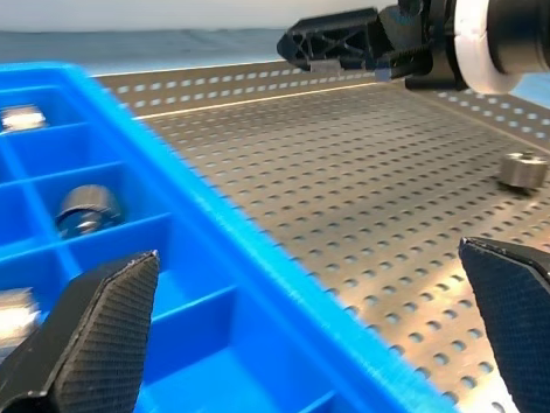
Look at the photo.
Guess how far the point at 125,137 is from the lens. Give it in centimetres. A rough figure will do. The camera is 24 centimetres from the point at 125,137.
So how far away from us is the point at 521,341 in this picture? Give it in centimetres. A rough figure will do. I'd estimate 8 centimetres.
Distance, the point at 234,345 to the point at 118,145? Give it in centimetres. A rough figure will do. Straight line: 13 centimetres.
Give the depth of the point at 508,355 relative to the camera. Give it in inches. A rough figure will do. 3 inches, roughly.
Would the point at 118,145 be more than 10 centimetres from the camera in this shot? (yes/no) Yes
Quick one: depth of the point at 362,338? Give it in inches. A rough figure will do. Roughly 6 inches from the viewpoint.
